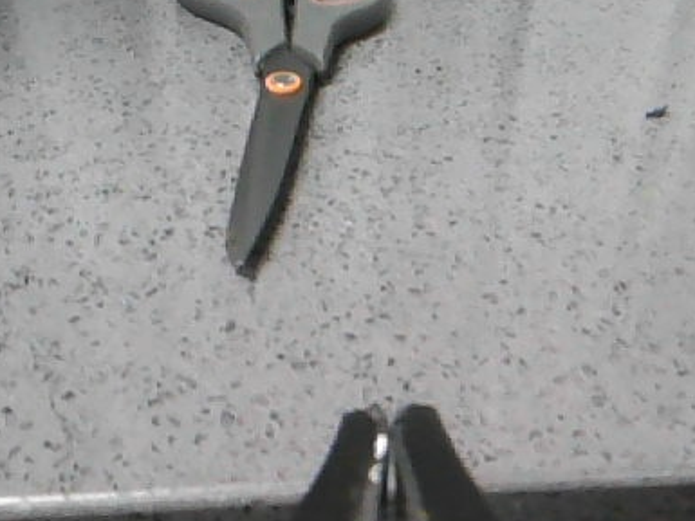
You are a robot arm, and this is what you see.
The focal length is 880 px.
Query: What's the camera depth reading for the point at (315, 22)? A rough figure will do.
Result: around 12 in
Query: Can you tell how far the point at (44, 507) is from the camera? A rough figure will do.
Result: around 6 in
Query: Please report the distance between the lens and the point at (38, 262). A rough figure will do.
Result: around 8 in
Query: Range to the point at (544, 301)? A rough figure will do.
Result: around 8 in
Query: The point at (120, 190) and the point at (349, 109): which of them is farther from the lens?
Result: the point at (349, 109)
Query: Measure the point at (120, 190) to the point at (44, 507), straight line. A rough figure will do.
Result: around 4 in
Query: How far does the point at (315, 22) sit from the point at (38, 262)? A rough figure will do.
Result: around 5 in
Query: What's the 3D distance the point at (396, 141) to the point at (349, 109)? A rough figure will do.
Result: around 1 in
